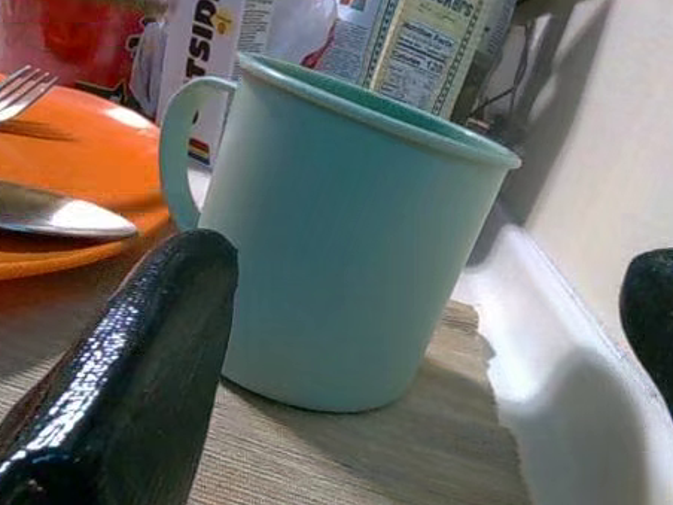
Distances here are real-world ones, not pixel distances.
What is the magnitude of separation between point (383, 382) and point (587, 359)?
66 mm

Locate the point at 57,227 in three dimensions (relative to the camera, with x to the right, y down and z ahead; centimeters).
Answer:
(-8.0, -0.7, 17.7)

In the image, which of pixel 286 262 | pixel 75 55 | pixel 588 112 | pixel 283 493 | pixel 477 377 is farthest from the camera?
pixel 75 55

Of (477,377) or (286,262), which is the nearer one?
(286,262)

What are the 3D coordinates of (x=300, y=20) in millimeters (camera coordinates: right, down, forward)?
(-21, -134, 341)

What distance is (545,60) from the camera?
0.402m

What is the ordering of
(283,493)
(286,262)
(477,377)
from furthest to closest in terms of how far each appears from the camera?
(477,377)
(286,262)
(283,493)

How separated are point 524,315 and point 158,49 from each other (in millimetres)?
267

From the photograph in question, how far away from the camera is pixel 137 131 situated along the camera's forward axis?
29.8 centimetres

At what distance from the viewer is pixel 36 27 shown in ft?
1.193

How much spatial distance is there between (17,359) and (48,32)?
0.953ft

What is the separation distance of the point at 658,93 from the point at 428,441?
0.155 metres

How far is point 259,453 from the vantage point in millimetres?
133

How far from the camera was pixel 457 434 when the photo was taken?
0.165 metres

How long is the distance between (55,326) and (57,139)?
15.8 centimetres

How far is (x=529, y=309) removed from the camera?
0.758ft

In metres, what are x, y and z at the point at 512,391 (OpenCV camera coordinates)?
(0.058, 0.046, 0.197)

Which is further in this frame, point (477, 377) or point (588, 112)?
point (588, 112)

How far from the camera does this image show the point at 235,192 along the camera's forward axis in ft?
0.511

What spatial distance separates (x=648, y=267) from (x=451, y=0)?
0.289 m

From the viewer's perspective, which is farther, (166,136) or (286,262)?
(166,136)

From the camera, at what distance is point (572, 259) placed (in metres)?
0.237

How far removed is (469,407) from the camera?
0.180 m
